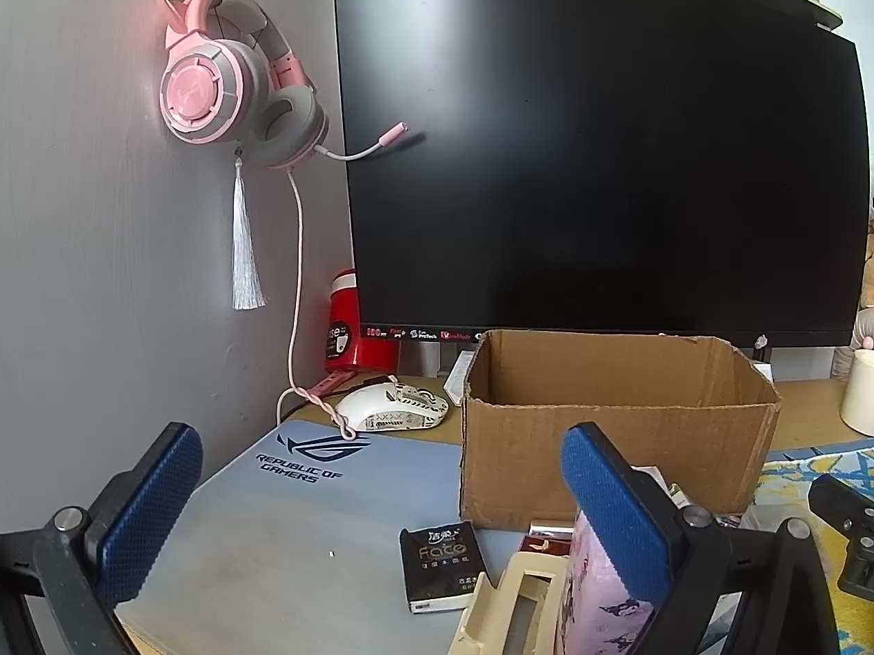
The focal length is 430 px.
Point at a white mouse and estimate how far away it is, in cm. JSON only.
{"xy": [382, 406], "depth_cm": 41.7}
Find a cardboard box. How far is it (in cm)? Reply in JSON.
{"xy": [692, 422], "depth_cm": 19.5}
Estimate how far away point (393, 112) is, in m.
0.370
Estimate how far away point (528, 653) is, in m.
0.152
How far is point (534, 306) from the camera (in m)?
0.386
